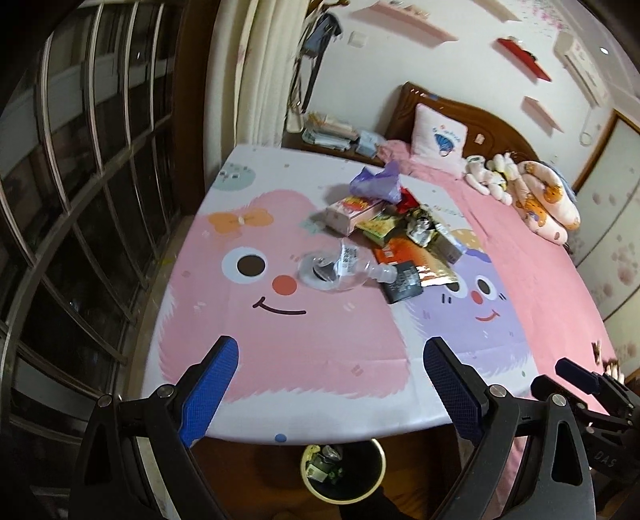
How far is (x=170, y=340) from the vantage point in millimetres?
247

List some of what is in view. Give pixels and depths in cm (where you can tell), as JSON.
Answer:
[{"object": "black packet", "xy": [402, 285], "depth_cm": 38.9}, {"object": "barred window", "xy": [80, 199]}, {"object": "crushed clear plastic bottle", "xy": [340, 270]}, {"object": "purple bag", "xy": [376, 184]}, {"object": "pink box", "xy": [352, 211]}, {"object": "yellow-rimmed bin", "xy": [343, 471], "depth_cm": 61.5}]

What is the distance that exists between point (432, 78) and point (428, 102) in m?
0.21

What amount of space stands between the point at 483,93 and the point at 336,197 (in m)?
1.86

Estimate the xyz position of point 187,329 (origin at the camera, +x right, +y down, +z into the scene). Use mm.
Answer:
(-169, 70, 263)

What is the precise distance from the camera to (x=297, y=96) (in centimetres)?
104.2

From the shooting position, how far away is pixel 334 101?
136.0 cm

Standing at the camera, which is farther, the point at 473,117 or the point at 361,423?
the point at 473,117

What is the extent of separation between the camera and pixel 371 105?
1.41 meters

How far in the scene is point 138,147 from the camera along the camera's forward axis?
21.00 inches

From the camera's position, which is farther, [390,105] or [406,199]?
[390,105]

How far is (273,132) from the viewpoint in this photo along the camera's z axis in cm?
96.3

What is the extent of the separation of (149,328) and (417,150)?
162.3cm

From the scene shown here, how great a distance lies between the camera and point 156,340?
0.24m

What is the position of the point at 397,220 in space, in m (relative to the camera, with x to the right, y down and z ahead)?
(0.151, -0.106, 0.487)

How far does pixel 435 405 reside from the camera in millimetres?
277

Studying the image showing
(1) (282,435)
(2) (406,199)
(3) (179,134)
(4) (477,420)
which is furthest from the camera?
(3) (179,134)

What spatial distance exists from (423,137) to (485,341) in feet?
4.53
